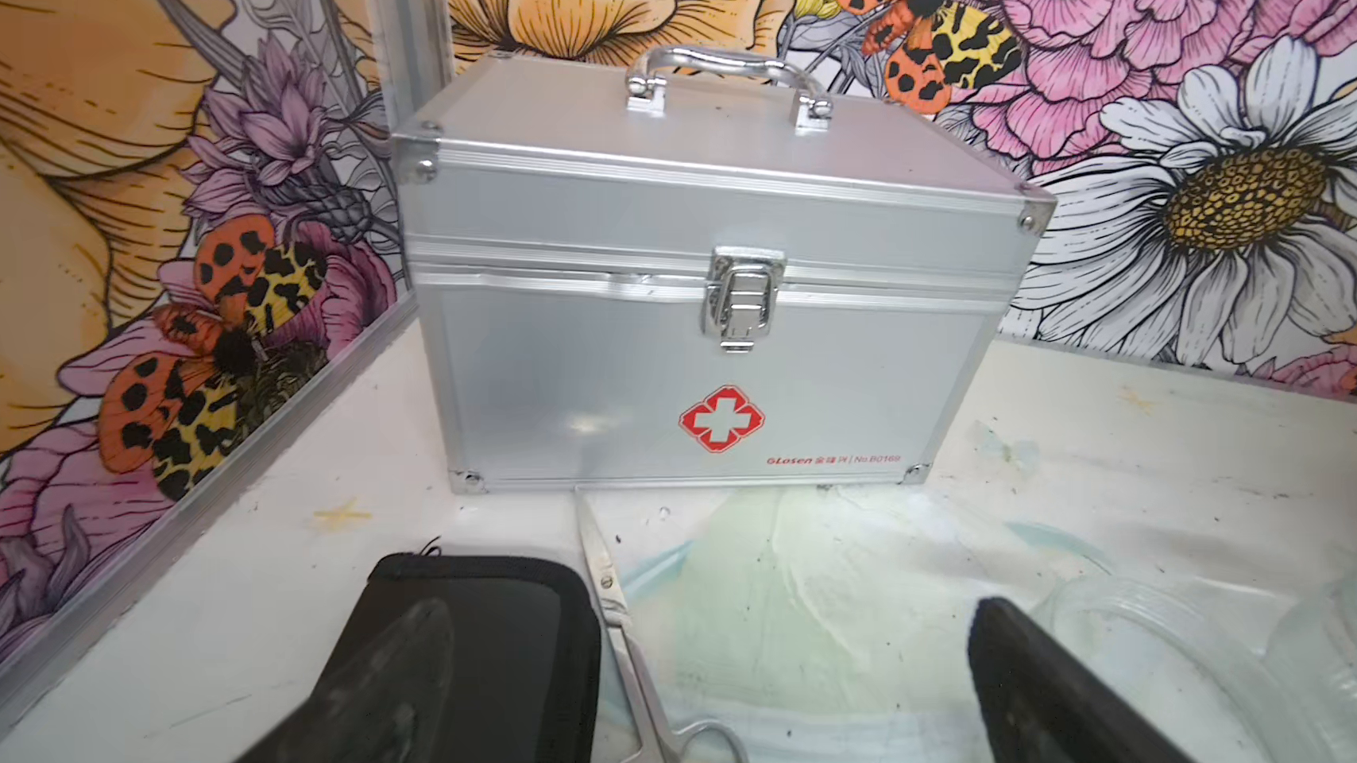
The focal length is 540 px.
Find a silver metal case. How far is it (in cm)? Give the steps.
Location: (706, 299)
Opposite edges: (411, 273), (1028, 259)
Size in pixels = sqrt((1028 - 411)^2 + (273 - 259)^2) = 617 px
Real size: about 24.0 cm
Depth = focal length * real size / size in pixels = 540 * 24.0 / 617 = 21.0 cm
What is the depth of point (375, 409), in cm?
29.7
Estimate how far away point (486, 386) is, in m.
0.218
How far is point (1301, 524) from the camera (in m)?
0.320
